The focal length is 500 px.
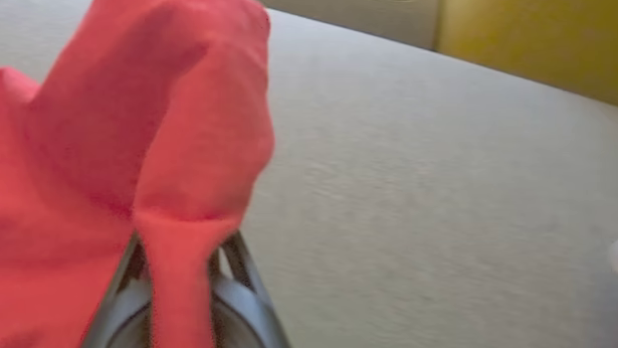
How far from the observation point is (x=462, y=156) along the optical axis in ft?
0.983

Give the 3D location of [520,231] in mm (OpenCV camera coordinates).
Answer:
(98, 28, 270)

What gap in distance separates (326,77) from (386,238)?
0.396ft

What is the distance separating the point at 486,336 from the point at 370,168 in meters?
0.090

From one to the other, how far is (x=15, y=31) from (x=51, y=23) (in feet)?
0.077

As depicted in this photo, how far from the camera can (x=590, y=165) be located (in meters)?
0.341

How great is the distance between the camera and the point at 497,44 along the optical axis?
529 mm

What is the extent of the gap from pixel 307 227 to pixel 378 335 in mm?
52

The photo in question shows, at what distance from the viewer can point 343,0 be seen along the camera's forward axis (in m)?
0.534

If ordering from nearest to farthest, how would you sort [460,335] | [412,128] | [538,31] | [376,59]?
[460,335] → [412,128] → [376,59] → [538,31]

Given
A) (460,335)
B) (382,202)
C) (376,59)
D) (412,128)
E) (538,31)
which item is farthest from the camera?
(538,31)

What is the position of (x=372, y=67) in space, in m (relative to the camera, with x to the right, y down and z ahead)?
(0.039, -0.069, 0.346)

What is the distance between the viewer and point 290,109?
279mm

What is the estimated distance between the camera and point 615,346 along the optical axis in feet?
0.789

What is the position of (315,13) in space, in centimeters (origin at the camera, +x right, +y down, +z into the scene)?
(0.5, -16.6, 53.2)

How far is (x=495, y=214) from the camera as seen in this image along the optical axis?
10.73 inches

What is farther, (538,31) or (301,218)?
(538,31)

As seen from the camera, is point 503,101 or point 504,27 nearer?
point 503,101

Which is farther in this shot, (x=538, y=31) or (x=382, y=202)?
(x=538, y=31)

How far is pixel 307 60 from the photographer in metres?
0.325

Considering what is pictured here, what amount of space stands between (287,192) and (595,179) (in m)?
0.193

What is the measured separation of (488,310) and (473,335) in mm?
16

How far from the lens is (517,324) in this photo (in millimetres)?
230
